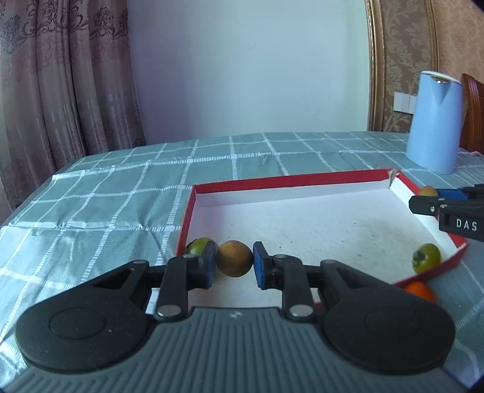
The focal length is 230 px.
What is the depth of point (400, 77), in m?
0.732
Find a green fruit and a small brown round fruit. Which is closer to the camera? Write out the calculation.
Green fruit: pixel (424, 255), depth ≈ 15.9 cm
Small brown round fruit: pixel (234, 255), depth ≈ 13.7 cm
Depths: 13.7 < 15.9
Closer: small brown round fruit
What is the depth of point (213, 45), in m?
0.950
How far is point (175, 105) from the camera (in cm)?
114.8
